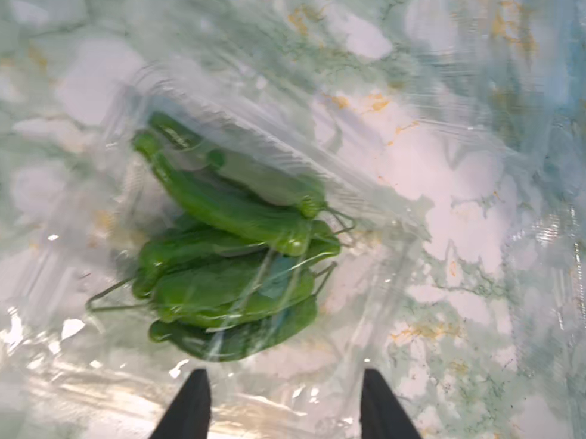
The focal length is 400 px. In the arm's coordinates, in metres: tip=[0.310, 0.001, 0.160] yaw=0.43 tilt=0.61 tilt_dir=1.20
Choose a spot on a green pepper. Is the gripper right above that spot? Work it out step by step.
Green pepper: at (220, 207)
Where the gripper would land: (165, 255)
Error right in the image ≈ 0.028 m
Error up in the image ≈ 0.022 m
Image right, in the arm's axes = (cos(yaw), sin(yaw)) = (cos(0.43), sin(0.43)) = (0.909, 0.417)
Image up, in the arm's axes = (-sin(yaw), cos(yaw)) = (-0.417, 0.909)
Move = error right * image right + error up * image up = 0.028 * (0.909, 0.417) + 0.022 * (-0.417, 0.909) = (0.016, 0.032) m
New position = tip + move = (0.310, 0.001) + (0.016, 0.032) = (0.326, 0.033) m
Length of the move = sqrt(0.016^2 + 0.032^2) = 0.036 m
Lined up (within 0.02 m)? 0.036 >= 0.02, so no
